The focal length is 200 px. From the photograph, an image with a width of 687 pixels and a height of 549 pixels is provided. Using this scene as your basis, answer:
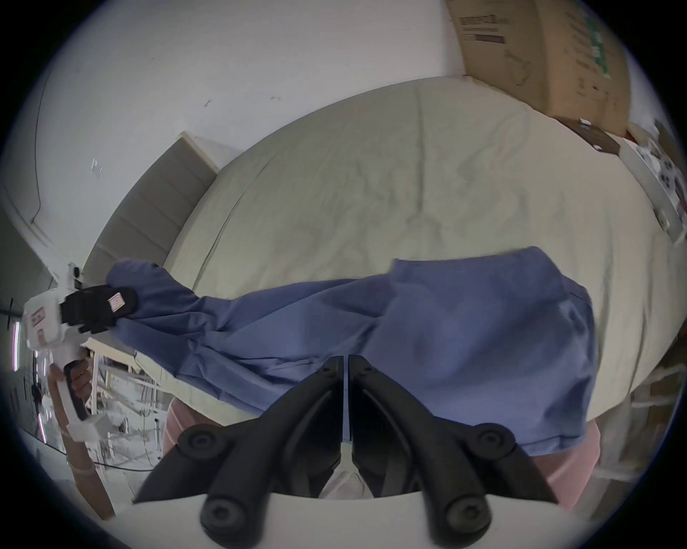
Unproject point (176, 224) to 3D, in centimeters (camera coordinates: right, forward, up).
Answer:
(-81.6, 75.5, 24.6)

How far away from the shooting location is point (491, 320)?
0.147 m

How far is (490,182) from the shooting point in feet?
0.709

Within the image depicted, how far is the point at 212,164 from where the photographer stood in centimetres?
97.6

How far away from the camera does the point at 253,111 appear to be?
0.762 m

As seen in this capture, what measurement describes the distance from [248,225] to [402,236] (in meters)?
0.334

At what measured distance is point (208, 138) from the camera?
33.22 inches

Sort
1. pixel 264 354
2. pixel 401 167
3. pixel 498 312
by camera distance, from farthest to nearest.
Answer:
pixel 401 167 → pixel 264 354 → pixel 498 312

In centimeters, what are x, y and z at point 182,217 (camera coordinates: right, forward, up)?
(-81.2, 79.2, 29.0)

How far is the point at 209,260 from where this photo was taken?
1.383 feet

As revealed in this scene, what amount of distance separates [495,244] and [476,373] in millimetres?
137

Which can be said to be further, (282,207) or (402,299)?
(282,207)

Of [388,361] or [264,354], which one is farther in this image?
[264,354]

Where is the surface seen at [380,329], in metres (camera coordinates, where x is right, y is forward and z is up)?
(0.035, 0.182, -0.051)

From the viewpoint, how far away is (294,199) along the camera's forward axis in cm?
37.7

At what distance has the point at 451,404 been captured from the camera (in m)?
0.132

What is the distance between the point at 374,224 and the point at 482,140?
27.7 cm

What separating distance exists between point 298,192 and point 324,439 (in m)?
0.403

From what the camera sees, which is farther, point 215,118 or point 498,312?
point 215,118

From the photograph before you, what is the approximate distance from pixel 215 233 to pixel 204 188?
2.390ft

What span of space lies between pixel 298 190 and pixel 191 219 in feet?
2.253

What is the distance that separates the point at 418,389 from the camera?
0.148 metres

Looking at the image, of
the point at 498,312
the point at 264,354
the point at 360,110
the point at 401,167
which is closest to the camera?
the point at 498,312
